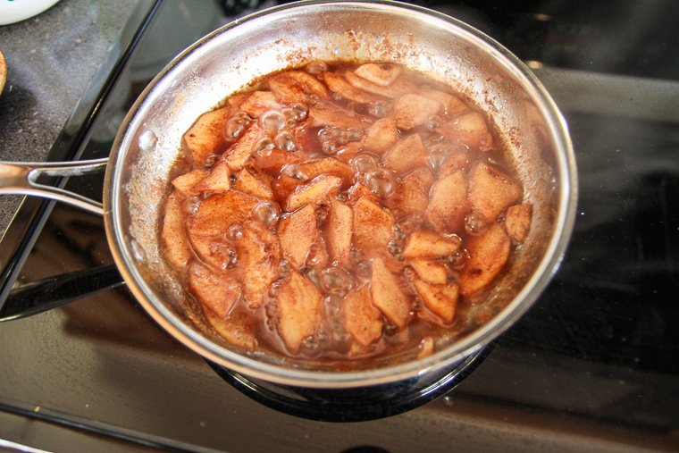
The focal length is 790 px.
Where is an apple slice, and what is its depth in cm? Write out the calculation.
Location: (257, 263)
Endpoints: (256, 307), (258, 226)
Size in pixels = sqrt((258 - 256)**2 + (307 - 226)**2) = 81 px
Real size ~ 4.3 cm
Distance = focal length * real size / size in pixels = 790 * 4.3 / 81 = 41.9 cm
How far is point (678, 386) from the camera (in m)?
0.42
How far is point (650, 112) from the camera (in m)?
0.52
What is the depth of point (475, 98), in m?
0.49
